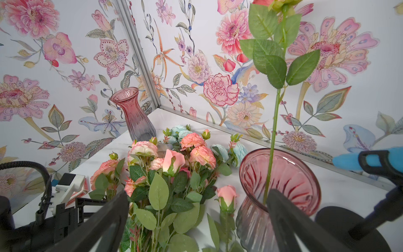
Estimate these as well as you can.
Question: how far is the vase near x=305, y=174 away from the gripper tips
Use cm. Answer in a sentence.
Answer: The vase near x=305, y=174 sits 18.2 centimetres from the gripper's fingertips.

